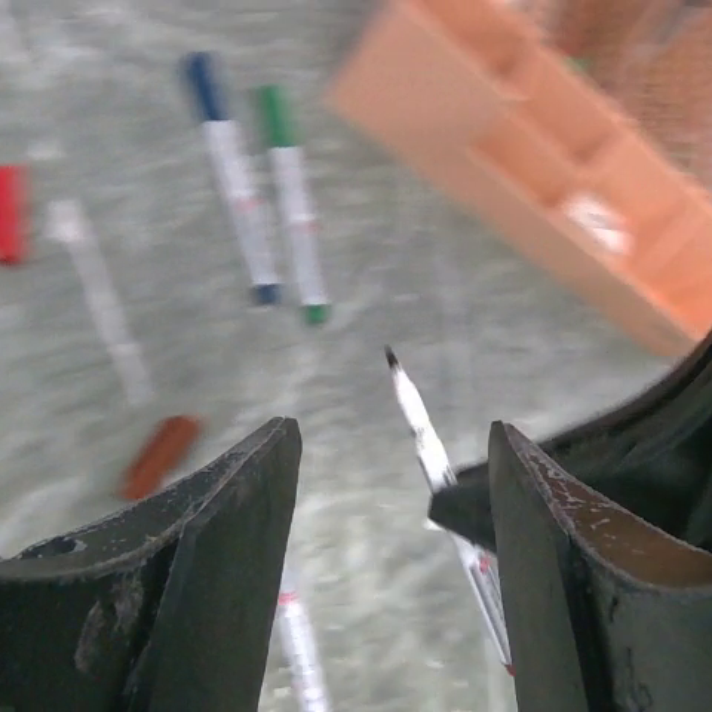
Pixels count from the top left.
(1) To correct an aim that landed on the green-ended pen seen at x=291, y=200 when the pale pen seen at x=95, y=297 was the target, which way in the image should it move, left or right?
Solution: left
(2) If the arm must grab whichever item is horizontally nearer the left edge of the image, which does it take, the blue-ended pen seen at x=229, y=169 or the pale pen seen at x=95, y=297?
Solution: the pale pen
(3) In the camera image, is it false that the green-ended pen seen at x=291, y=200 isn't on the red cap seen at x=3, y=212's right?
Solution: yes
